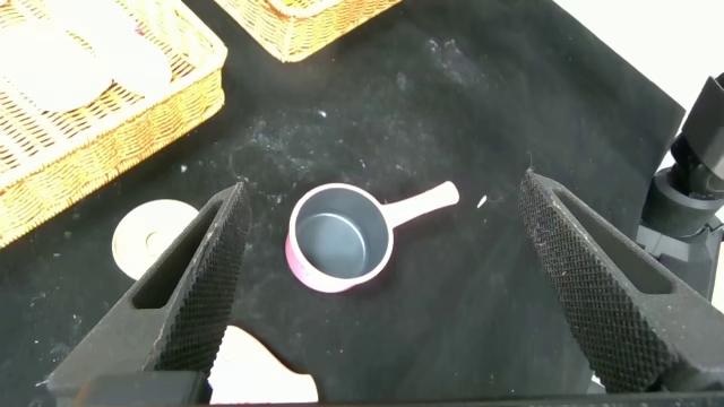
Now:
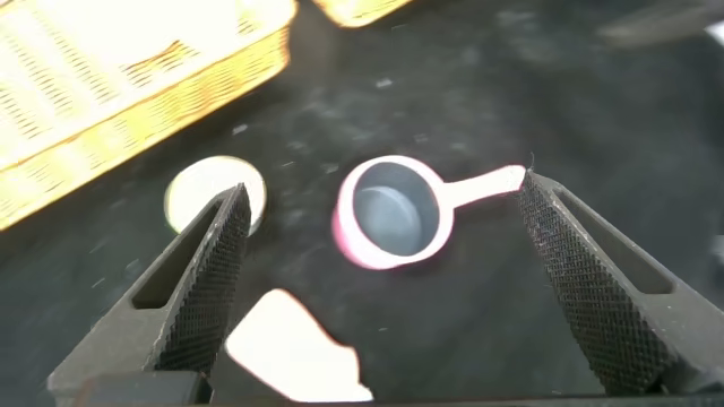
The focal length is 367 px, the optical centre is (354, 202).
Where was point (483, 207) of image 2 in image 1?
[426, 223]
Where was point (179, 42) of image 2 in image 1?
[115, 86]
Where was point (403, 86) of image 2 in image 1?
[342, 114]
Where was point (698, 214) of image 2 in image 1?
[614, 210]
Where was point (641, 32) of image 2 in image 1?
[551, 53]
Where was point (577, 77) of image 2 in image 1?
[500, 96]
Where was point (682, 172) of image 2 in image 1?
[598, 174]
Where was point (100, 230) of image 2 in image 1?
[37, 284]
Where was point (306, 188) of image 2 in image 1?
[254, 220]
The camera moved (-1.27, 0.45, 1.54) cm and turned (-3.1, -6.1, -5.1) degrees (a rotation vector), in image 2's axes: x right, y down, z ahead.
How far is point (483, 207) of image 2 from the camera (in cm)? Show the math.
In image 1: (426, 223)
Lens distortion: small
With the camera's turn undone = (426, 223) rotated by (3.1, 6.1, 5.1) degrees = (466, 212)
Disparity in x = 466 - 483 = -17 px
Pixels from centre = 466 - 354 = 112 px
Depth = (focal length × move right - pixels from centre × move ahead) / disparity = (367 × (-1.27) - 112 × 1.54) / (-17) = (-466.09 - 172.48) / (-17) = -638.57 / (-17) = 37.6 cm
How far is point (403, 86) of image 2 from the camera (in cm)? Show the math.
In image 1: (342, 114)
Lens distortion: small
With the camera's turn undone = (342, 114) rotated by (3.1, 6.1, 5.1) degrees = (390, 93)
Disparity in x = 390 - 403 = -13 px
Pixels from centre = 390 - 354 = 36 px
Depth = (focal length × move right - pixels from centre × move ahead) / disparity = (367 × (-1.27) - 36 × 1.54) / (-13) = (-466.09 - 55.44) / (-13) = -521.53 / (-13) = 40.1 cm
